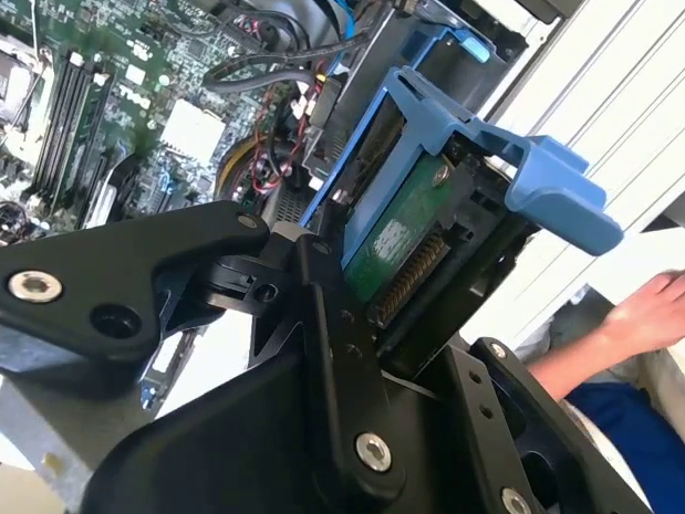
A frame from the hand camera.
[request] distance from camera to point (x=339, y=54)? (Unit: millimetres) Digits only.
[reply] 277
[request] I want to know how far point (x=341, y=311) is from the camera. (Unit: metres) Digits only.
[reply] 0.093
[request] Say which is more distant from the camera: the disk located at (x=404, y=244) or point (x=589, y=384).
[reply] point (x=589, y=384)
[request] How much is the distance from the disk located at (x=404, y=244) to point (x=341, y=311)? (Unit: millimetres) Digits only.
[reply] 24
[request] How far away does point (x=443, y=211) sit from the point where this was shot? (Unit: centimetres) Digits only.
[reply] 9.6
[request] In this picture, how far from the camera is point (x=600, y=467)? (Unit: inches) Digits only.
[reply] 3.6
